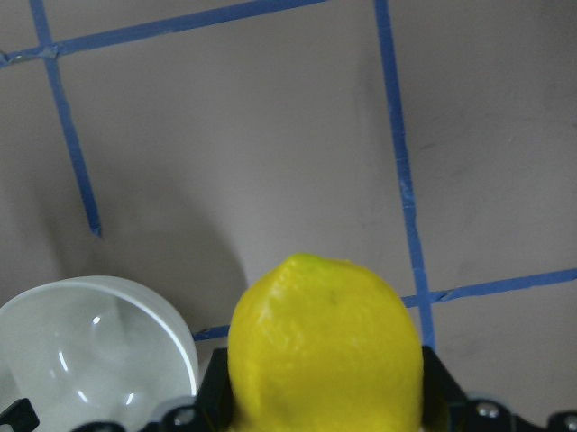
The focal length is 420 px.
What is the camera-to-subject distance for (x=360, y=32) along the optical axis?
295 mm

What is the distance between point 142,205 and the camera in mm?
326

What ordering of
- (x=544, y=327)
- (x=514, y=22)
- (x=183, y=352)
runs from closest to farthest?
1. (x=183, y=352)
2. (x=514, y=22)
3. (x=544, y=327)

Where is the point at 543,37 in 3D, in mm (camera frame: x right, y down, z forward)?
(178, -127, 292)

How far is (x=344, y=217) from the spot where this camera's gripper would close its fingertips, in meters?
0.175

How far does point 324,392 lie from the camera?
127 millimetres

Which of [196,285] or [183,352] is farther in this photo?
[196,285]

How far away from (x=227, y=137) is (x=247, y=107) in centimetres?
2.6

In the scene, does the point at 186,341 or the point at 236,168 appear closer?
the point at 186,341

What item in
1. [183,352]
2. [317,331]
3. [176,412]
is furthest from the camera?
[183,352]

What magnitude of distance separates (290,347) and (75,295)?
276mm

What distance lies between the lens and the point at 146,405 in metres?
0.362

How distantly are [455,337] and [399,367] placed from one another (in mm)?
237

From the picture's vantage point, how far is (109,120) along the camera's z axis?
313 millimetres

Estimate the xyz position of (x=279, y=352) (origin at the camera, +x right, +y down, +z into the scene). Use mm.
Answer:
(-3, 42, 129)

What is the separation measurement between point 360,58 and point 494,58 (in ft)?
0.312

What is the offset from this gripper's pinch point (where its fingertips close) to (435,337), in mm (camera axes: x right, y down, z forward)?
(106, 41, 181)

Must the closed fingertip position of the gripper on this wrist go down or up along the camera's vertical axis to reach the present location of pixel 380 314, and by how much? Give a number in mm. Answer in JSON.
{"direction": "up", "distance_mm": 26}

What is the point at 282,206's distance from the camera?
32.3cm

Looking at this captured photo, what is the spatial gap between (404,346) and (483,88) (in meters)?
0.236

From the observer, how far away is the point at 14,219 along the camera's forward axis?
0.333 m

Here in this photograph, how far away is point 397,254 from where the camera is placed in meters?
0.328

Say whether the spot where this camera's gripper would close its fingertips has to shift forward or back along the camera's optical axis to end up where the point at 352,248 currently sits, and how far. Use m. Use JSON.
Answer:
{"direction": "forward", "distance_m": 0.168}

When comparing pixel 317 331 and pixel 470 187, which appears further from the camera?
pixel 470 187

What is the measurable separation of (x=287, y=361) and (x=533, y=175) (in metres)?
0.271

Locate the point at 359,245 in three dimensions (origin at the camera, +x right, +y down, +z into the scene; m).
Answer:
(0.054, 0.022, 0.327)

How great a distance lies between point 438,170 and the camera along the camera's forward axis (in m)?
0.314
